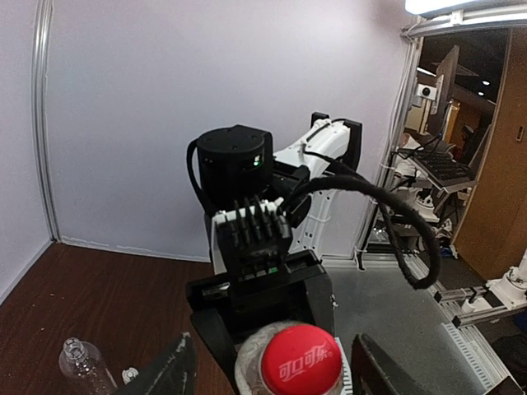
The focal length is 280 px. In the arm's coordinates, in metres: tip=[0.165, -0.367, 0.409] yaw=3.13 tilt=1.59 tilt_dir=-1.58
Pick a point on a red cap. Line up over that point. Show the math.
Red cap: at (302, 358)
Where the gripper would land: (273, 348)
Gap right in the picture ~ 0.010 m
Gap up in the picture ~ -0.007 m
Picture right, in the arm's axes = (cos(yaw), sin(yaw)) = (cos(3.13), sin(3.13)) = (-1.000, 0.012)
Picture up, in the arm's axes = (-sin(yaw), cos(yaw)) = (-0.012, -1.000)
Move = gap right * picture right + gap up * picture up = 0.010 * (-1.000, 0.012) + (-0.007) * (-0.012, -1.000) = (-0.010, 0.007) m
Target = tip + move = (0.165, -0.367) + (-0.010, 0.007) = (0.155, -0.360) m
Length of the move = sqrt((-0.010)**2 + 0.007**2) = 0.012 m
Lined up to begin with (within 0.02 m)? 0.012 < 0.02, so yes
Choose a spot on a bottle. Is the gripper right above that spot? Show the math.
Bottle: at (81, 362)
Where the gripper would land: (273, 348)
Gap right in the picture ~ -0.228 m
Gap up in the picture ~ 0.097 m (measured parallel to the ground, though from here the point appears below the landing spot)
Picture right, in the arm's axes = (cos(yaw), sin(yaw)) = (cos(3.13), sin(3.13)) = (-1.000, 0.012)
Picture up, in the arm's axes = (-sin(yaw), cos(yaw)) = (-0.012, -1.000)
Move = gap right * picture right + gap up * picture up = -0.228 * (-1.000, 0.012) + 0.097 * (-0.012, -1.000) = (0.227, -0.100) m
Target = tip + move = (0.165, -0.367) + (0.227, -0.100) = (0.392, -0.467) m
Length of the move = sqrt(0.227**2 + (-0.100)**2) = 0.248 m
Lined up (within 0.02 m)? 0.248 >= 0.02, so no
